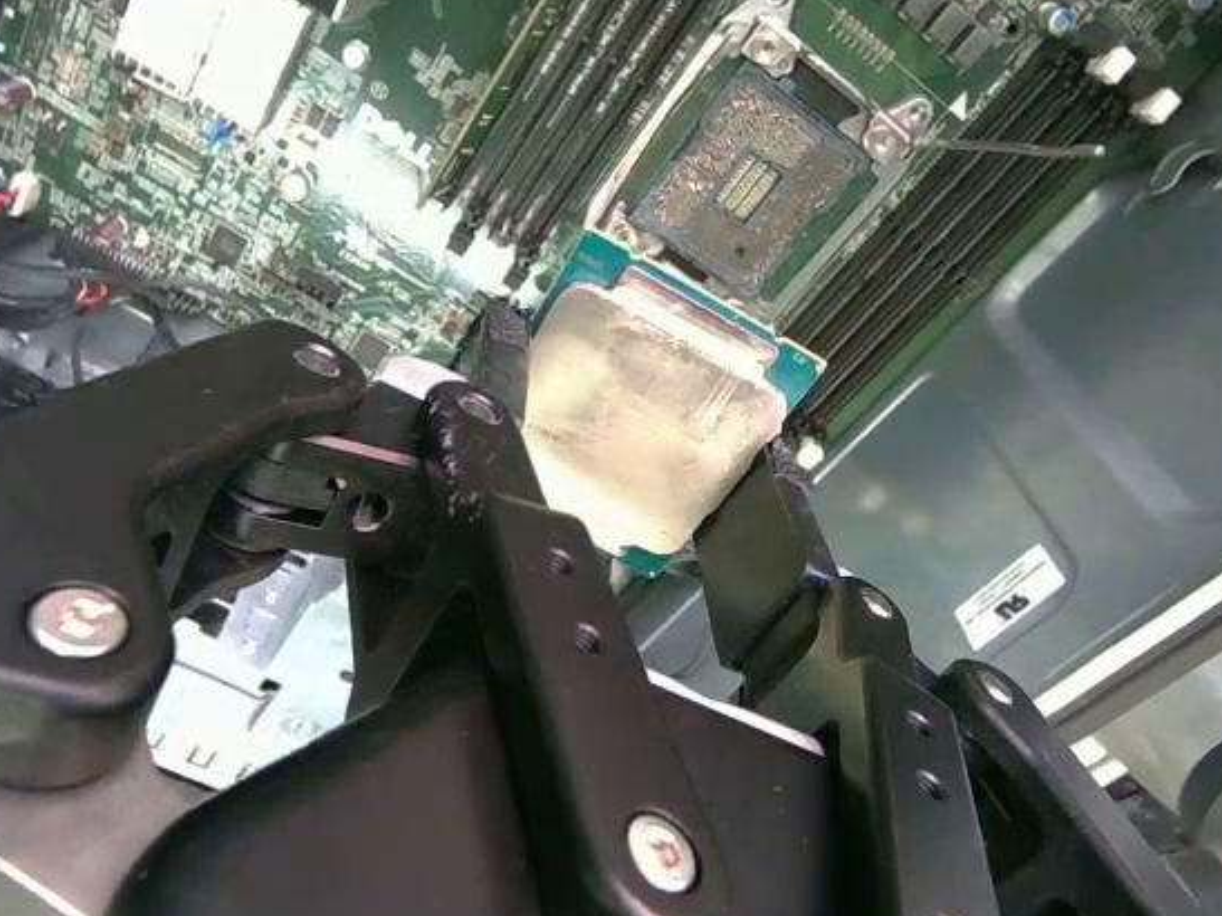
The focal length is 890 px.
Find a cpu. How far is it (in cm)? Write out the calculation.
Position in the image: (644, 412)
Edges: (532, 344), (744, 473)
Apparent span = √((744 − 532)² + (473 − 344)²) = 248 px
Physical span ≈ 4.2 cm
Distance = focal length × physical span ÷ apparent span = 890 × 4.2 ÷ 248 = 15.1 cm
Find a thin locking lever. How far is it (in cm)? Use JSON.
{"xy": [1024, 148], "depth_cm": 26.8}
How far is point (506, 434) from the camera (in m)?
0.11
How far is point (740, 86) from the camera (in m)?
0.26
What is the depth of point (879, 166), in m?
0.28
